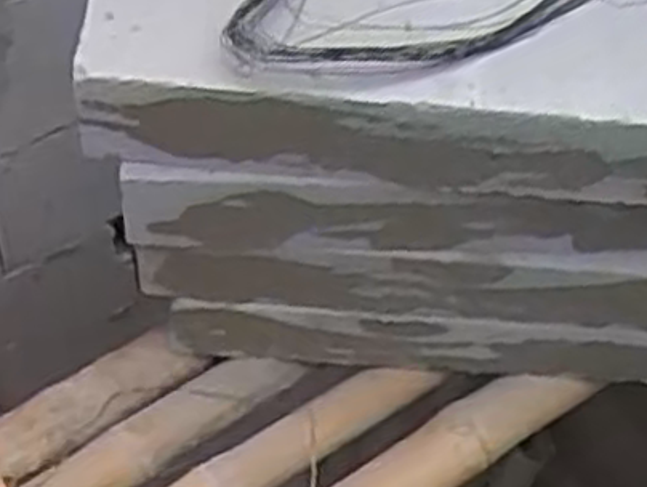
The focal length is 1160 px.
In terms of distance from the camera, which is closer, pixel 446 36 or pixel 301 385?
pixel 446 36

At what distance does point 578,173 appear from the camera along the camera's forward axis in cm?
94.9

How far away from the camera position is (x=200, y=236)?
103.3 cm

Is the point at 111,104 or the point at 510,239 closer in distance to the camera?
the point at 111,104

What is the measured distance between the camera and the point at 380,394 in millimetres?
1209

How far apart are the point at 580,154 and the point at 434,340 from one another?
11.95 inches

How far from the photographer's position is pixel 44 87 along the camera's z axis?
3.933ft

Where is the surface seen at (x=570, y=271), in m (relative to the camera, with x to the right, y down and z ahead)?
(0.225, 0.026, 1.068)

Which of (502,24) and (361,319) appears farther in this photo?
(361,319)

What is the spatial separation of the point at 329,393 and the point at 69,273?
1.450 feet

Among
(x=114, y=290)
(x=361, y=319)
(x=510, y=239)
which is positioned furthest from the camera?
(x=114, y=290)

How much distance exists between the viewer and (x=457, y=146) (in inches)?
36.34

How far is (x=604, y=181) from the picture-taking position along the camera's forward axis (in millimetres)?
958

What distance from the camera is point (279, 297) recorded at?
1106 millimetres

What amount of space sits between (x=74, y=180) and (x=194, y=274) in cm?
34.2

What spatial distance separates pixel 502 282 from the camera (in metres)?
1.080

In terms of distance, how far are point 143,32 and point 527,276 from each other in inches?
16.39

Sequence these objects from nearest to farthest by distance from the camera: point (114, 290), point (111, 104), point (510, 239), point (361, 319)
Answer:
point (111, 104), point (510, 239), point (361, 319), point (114, 290)

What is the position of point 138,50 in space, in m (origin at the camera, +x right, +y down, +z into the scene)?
(-0.146, -0.152, 0.910)

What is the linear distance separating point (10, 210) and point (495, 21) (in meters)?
0.647

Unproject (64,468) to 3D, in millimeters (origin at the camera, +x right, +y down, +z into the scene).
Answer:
(-253, 220, 1117)

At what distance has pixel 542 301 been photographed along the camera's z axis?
1.105 meters

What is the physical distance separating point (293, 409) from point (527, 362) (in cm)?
24.5
